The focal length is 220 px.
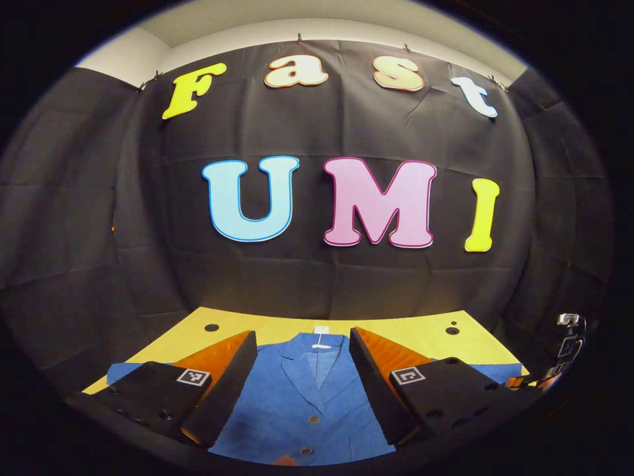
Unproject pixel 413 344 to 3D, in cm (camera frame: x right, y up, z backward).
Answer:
(29.7, -35.8, -51.5)

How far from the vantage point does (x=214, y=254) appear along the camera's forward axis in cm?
69.8

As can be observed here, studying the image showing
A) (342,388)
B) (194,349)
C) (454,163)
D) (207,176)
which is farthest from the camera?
(207,176)

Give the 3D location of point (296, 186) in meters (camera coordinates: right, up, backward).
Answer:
(-0.060, 0.179, -0.629)

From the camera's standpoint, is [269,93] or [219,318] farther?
[219,318]

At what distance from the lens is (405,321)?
0.652 meters

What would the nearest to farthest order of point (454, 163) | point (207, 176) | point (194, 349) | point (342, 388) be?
point (342, 388), point (194, 349), point (454, 163), point (207, 176)

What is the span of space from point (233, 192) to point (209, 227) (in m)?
0.170

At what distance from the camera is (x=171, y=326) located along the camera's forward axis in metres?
0.768

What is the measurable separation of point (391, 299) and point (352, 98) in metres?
0.773

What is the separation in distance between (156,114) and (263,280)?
95.2 cm

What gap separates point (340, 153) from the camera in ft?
1.950

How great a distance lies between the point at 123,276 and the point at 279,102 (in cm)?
104.6

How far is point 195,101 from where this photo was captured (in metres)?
0.560

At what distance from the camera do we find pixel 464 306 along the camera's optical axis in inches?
25.32

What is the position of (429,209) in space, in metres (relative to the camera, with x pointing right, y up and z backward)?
(0.352, 0.100, -0.588)

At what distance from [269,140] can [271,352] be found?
725 millimetres

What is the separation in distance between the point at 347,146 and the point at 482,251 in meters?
0.626

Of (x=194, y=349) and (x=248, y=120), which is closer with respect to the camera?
(x=194, y=349)

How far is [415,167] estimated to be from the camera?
569 mm

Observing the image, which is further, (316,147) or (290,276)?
(290,276)

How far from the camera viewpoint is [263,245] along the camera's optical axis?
0.675 m

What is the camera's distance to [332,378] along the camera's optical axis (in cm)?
36.7
